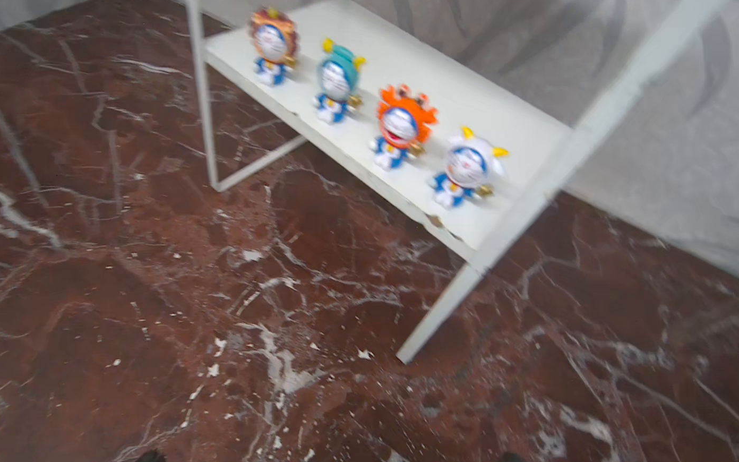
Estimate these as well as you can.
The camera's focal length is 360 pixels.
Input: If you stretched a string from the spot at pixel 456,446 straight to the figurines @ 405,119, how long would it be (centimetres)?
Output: That's roughly 26.5 centimetres.
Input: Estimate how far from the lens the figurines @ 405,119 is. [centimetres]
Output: It's roughly 24.1 centimetres from the lens.
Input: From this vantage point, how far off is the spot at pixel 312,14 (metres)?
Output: I'd say 0.388 metres.
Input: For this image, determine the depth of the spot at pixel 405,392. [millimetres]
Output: Close to 336 millimetres.
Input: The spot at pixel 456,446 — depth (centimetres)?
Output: Somewhere near 31.9 centimetres.
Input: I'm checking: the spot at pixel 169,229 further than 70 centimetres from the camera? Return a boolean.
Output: False
